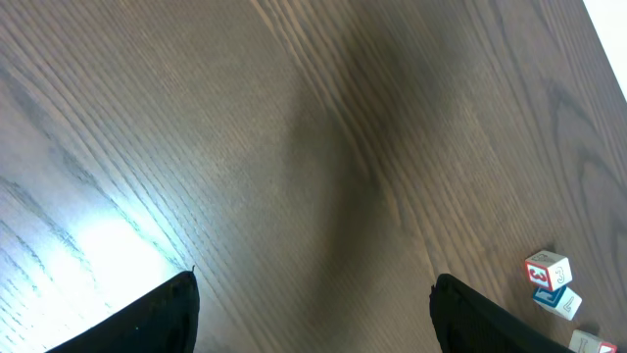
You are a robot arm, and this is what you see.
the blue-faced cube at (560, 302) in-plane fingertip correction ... 28 cm to the right, then 21 cm down
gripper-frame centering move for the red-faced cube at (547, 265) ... 26 cm to the right, then 17 cm down
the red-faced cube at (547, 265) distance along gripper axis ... 20 cm
